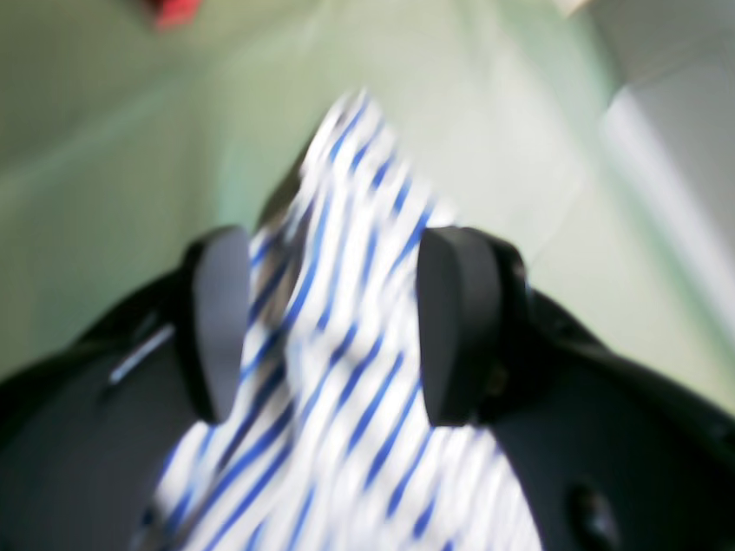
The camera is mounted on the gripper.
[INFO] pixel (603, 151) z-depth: 47.1 cm.
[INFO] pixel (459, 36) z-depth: 39.6 cm.
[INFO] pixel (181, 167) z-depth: 24.0 cm.
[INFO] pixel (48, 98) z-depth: 21.3 cm.
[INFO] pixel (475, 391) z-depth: 9.1 cm.
